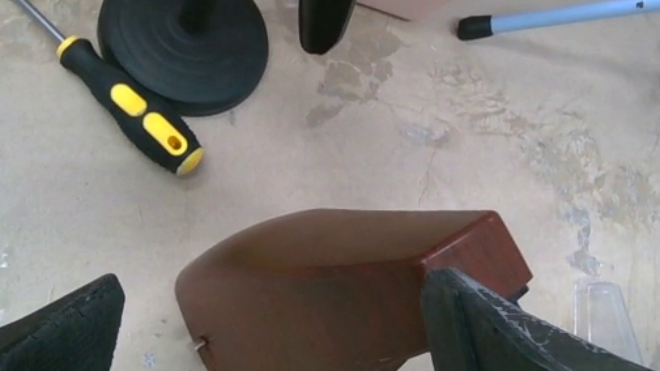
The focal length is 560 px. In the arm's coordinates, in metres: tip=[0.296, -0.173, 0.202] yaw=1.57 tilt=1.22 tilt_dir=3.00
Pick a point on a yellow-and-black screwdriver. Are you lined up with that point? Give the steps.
Yellow-and-black screwdriver: at (101, 84)
Where the gripper would land, going straight down: (167, 342)
Gap right in the image ~ -0.055 m
Gap up in the image ~ 0.138 m
Image right, in the arm's axes = (cos(yaw), sin(yaw)) = (cos(1.57), sin(1.57)) = (0.001, 1.000)
Image up, in the arm's axes = (-sin(yaw), cos(yaw)) = (-1.000, 0.001)
Move = gap right * image right + gap up * image up = -0.055 * (0.001, 1.000) + 0.138 * (-1.000, 0.001) = (-0.138, -0.055) m
Goal = tip + move = (0.296, -0.173) + (-0.138, -0.055) = (0.158, -0.228) m
Distance to move = sqrt((-0.138)**2 + (-0.055)**2) = 0.149 m
Lined up (within 0.02 m)? 0.149 >= 0.02, so no
